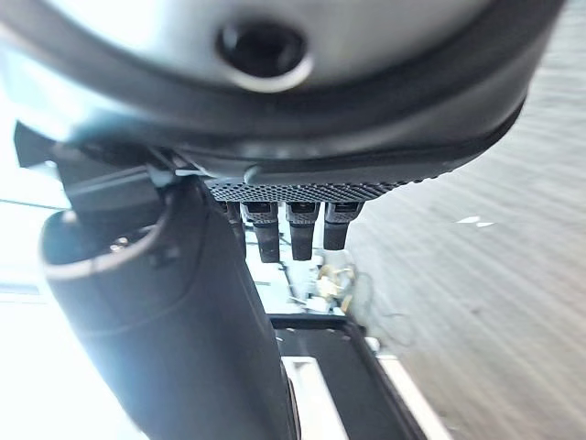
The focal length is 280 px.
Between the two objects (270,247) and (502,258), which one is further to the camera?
(502,258)

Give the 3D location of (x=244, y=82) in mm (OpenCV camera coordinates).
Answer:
(-7, -24, 44)

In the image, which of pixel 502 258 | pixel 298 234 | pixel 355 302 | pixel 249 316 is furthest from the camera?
pixel 355 302

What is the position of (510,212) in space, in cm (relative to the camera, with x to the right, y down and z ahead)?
(44.0, -3.5, 55.5)

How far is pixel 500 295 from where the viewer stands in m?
0.56

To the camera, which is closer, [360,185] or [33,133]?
[33,133]

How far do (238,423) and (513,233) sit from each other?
0.66 m

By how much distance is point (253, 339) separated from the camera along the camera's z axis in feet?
0.23

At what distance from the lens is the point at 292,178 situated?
65mm

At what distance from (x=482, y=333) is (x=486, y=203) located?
0.28 meters

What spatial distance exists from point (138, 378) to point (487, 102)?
0.09 metres

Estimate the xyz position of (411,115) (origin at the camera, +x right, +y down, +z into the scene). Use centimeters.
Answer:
(2.2, -2.1, 5.0)

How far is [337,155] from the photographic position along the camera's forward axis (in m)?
0.06

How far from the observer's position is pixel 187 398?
0.193 ft

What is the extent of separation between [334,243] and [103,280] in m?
0.15

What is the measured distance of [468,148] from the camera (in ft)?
0.20

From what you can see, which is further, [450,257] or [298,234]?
[450,257]

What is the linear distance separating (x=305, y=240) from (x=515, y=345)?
1.962 ft

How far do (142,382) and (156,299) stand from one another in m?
0.02

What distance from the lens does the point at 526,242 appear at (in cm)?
53.1

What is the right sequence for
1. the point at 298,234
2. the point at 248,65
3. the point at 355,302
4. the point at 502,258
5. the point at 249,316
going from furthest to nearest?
the point at 355,302, the point at 502,258, the point at 298,234, the point at 249,316, the point at 248,65

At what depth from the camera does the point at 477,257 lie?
60.7cm

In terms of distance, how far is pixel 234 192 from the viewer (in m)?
0.09
